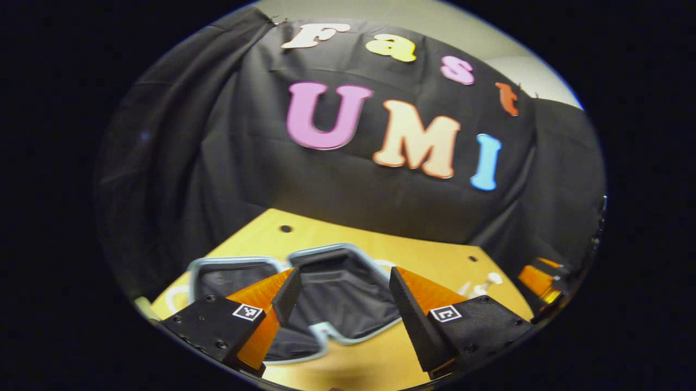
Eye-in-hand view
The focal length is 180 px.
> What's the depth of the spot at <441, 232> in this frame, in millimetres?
741 millimetres
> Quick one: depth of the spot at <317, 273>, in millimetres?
432 millimetres
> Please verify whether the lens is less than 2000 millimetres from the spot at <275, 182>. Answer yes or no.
Yes
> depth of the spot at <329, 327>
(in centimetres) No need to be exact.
27 centimetres
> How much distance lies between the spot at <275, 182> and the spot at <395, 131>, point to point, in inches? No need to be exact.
21 inches
